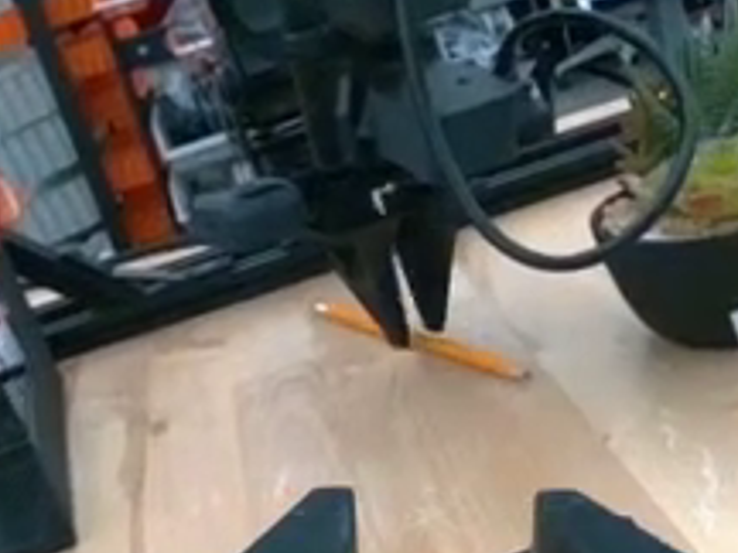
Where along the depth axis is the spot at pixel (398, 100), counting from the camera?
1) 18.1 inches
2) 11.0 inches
1
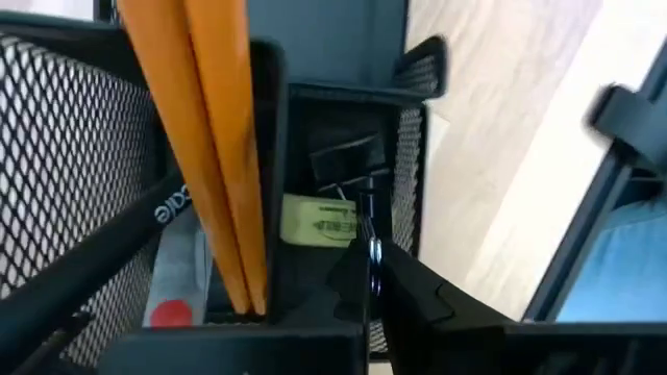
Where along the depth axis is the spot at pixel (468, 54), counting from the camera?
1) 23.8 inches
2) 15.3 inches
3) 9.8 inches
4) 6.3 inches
4
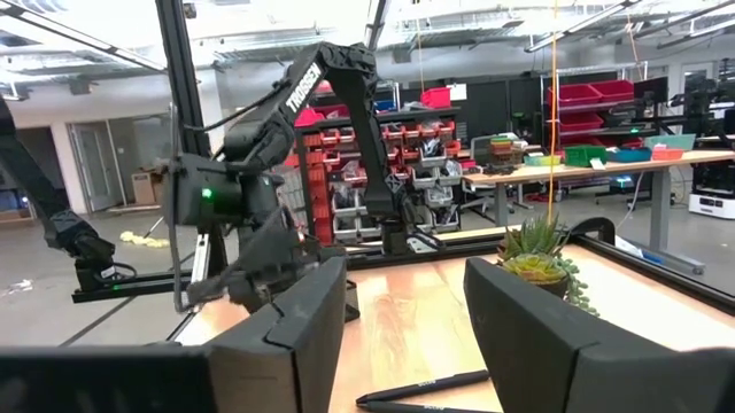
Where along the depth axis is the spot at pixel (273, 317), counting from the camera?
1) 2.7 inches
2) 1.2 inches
1
